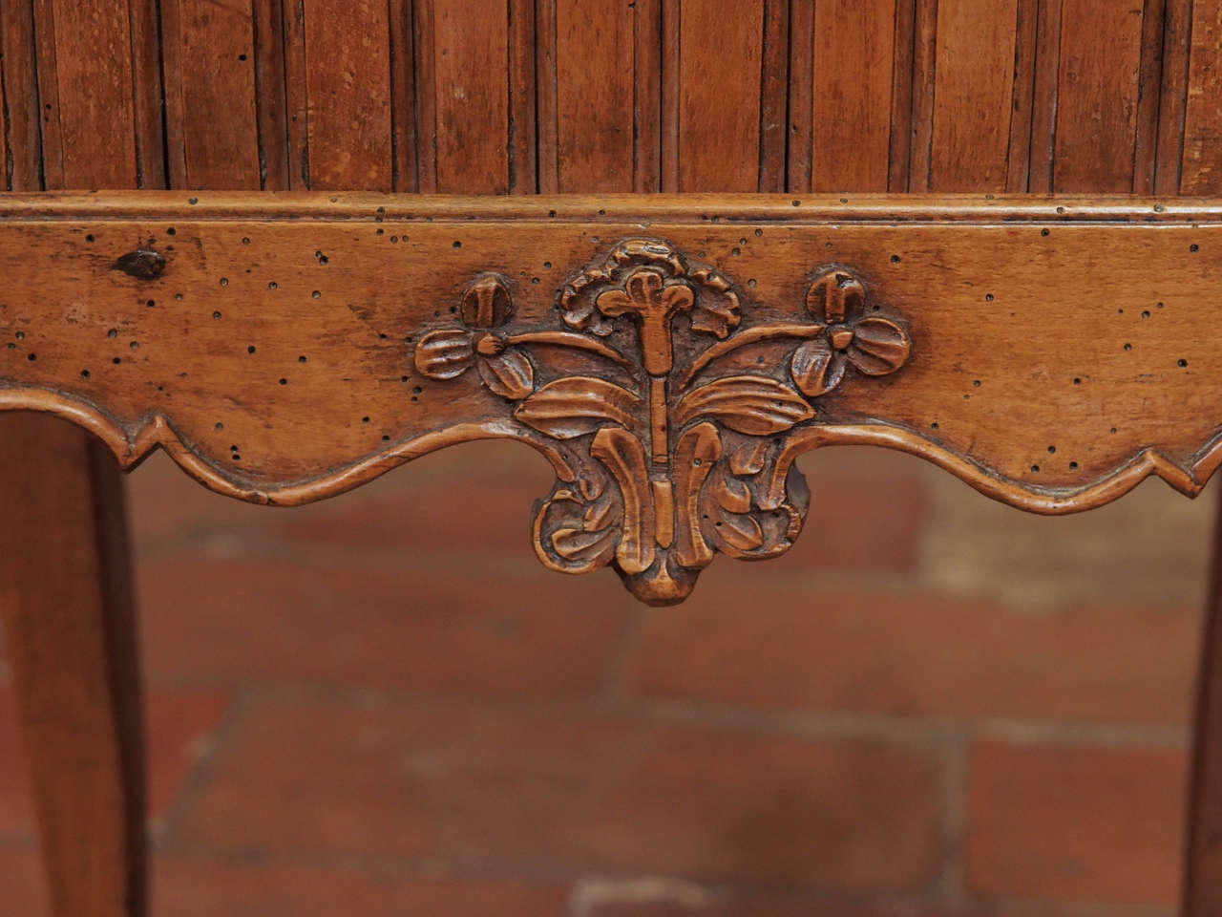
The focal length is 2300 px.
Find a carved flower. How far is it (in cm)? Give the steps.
Position in the image: (650, 291)
Edges: (566, 288), (737, 295)
Apparent span = sqrt((737 - 566)**2 + (295 - 288)**2) = 171 px
Real span ~ 3.9 cm
Distance from the camera = focal length * real span / apparent span = 2300 * 3.9 / 171 = 52.5 cm
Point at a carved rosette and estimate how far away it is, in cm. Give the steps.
Position in the image: (664, 409)
Edges: (423, 372), (907, 357)
Apparent span = sqrt((907 - 423)**2 + (372 - 357)**2) = 484 px
Real span ~ 11.3 cm
Distance from the camera = focal length * real span / apparent span = 2300 * 11.3 / 484 = 53.7 cm
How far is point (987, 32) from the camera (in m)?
0.520
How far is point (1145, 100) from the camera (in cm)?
52.0
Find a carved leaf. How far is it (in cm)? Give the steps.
Position in the image: (631, 497)
Edges: (616, 427), (642, 571)
Apparent span = sqrt((642 - 616)**2 + (571 - 427)**2) = 146 px
Real span ~ 3.5 cm
Distance from the camera = focal length * real span / apparent span = 2300 * 3.5 / 146 = 55.1 cm
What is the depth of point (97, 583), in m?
0.749
